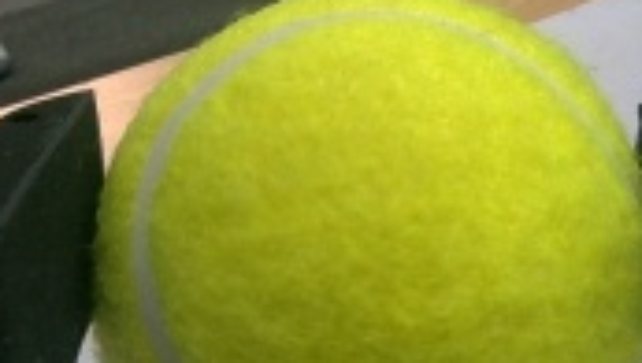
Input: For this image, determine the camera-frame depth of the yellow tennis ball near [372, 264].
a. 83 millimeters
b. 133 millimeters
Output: a.
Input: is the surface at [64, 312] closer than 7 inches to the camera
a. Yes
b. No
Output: a.
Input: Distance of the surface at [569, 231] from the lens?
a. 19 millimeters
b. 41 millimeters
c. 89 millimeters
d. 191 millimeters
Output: c.
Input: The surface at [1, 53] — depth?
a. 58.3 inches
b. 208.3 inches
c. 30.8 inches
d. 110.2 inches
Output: a.
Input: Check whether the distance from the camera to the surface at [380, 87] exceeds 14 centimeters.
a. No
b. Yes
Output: a.
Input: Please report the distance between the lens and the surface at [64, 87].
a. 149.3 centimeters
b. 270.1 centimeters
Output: a.
